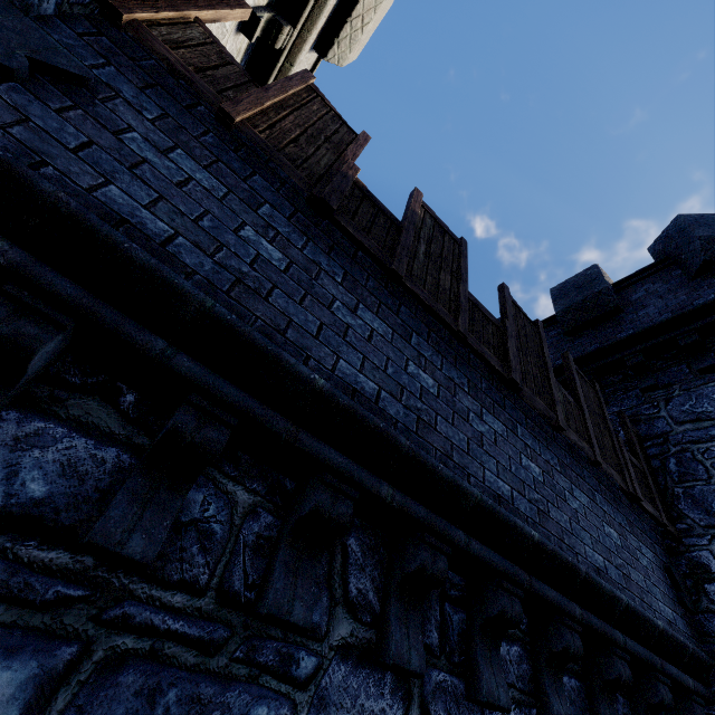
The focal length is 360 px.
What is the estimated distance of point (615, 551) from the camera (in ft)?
15.2

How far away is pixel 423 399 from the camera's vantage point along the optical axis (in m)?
3.38

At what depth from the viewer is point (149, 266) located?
2.07 metres

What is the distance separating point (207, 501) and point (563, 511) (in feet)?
13.1

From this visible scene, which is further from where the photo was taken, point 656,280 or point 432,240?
point 656,280

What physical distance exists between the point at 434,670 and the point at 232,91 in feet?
16.6

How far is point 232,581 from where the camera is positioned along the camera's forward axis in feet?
6.99

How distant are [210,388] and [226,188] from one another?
5.73ft

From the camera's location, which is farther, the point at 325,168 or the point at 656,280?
the point at 656,280

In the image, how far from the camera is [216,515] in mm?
2230

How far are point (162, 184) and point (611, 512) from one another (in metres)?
6.63

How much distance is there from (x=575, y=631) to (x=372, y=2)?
9.52 metres

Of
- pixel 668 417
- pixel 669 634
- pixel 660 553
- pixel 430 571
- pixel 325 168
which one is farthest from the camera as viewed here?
pixel 668 417

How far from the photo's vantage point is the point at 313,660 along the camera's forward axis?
222 centimetres

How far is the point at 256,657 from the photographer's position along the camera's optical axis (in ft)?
6.69

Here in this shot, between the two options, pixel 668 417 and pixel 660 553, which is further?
pixel 668 417

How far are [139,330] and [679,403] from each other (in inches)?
367

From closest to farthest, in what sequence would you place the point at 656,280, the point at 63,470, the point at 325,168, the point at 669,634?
the point at 63,470 < the point at 325,168 < the point at 669,634 < the point at 656,280

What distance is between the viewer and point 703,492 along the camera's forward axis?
6094 mm

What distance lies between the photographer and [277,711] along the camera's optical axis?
1992mm

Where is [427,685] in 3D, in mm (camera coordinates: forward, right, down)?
(2643, 516, 2424)

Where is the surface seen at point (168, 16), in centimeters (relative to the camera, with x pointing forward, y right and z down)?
(299, -158, -285)

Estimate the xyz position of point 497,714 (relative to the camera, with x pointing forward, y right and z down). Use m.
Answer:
(2.93, 1.15, 2.93)
